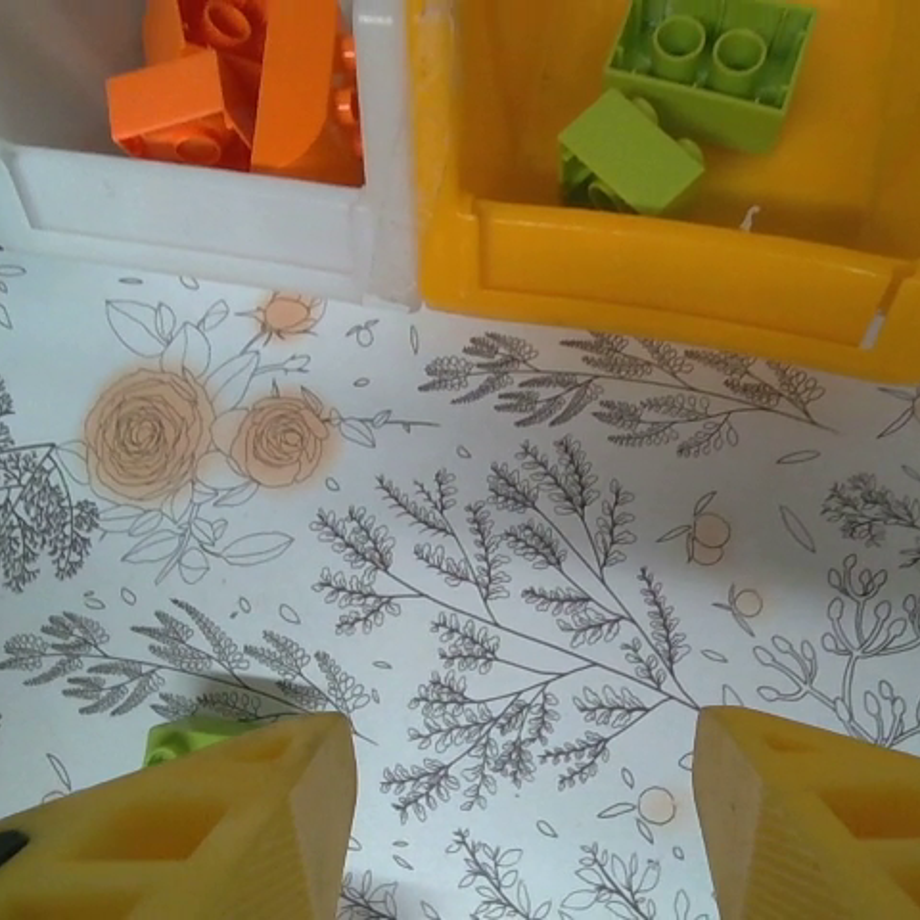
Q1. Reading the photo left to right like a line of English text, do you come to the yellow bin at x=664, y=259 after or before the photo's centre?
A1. after

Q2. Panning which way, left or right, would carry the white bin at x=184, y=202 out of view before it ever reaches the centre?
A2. right

